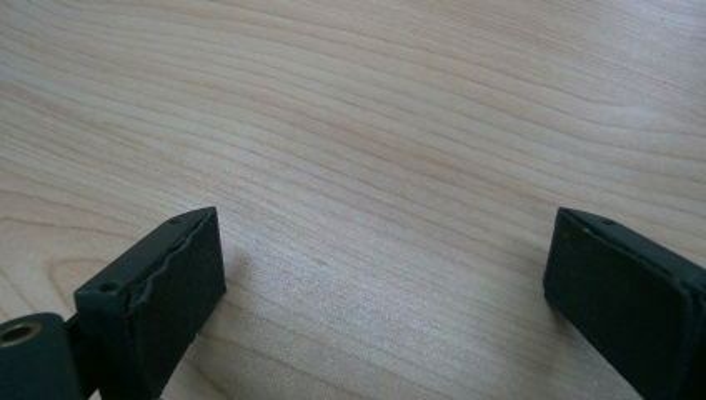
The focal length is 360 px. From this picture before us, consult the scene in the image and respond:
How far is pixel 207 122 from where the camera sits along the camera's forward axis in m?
0.12

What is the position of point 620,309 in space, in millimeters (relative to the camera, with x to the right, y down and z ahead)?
(49, 20, 66)

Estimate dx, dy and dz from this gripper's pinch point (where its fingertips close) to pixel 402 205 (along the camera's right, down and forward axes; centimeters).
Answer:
(0.6, -0.5, -0.4)

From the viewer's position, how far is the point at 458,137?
12.0 centimetres

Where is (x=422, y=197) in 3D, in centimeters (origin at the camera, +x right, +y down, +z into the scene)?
(2.1, -0.1, 11.0)

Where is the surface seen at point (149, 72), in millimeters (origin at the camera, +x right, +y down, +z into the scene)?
(-76, -48, 135)

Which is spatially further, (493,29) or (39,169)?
(493,29)

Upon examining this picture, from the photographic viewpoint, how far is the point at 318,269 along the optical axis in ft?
0.33

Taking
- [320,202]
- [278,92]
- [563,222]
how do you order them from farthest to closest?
1. [278,92]
2. [320,202]
3. [563,222]

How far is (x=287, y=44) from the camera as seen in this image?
0.14 meters

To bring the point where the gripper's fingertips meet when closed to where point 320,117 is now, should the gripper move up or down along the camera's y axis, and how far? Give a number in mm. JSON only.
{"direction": "up", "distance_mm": 35}

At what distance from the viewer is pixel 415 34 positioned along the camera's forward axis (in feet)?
0.47

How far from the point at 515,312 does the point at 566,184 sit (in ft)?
0.15

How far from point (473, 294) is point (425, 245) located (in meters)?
0.02

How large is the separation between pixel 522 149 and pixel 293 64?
8.7cm

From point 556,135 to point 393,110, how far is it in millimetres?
55

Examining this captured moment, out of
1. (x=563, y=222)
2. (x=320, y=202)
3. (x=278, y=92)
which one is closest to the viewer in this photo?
(x=563, y=222)

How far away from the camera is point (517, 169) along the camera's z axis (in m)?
0.11

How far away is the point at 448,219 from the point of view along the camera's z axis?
0.348 feet

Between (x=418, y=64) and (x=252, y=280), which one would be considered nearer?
(x=252, y=280)

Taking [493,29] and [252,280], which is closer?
[252,280]

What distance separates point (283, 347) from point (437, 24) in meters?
0.13

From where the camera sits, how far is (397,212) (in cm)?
10.7

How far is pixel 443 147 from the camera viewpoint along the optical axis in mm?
118

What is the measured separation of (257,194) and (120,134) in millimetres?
54

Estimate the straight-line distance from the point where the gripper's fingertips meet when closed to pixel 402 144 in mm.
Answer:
27

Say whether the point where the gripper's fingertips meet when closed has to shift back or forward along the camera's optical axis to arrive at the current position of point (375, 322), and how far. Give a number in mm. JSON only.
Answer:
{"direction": "back", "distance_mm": 20}
